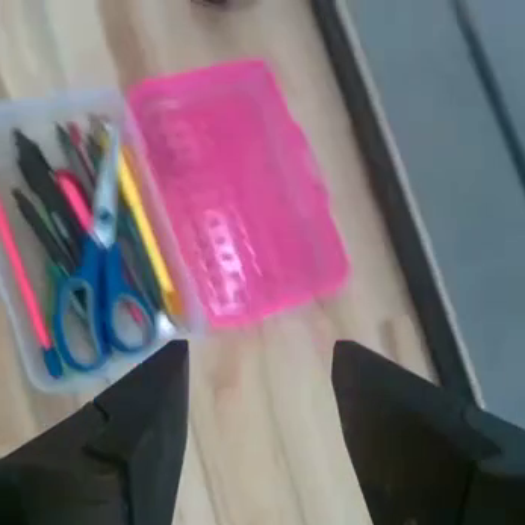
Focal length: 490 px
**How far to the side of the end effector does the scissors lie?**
Close to 90 mm left.

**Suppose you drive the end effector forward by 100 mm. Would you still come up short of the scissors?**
Yep

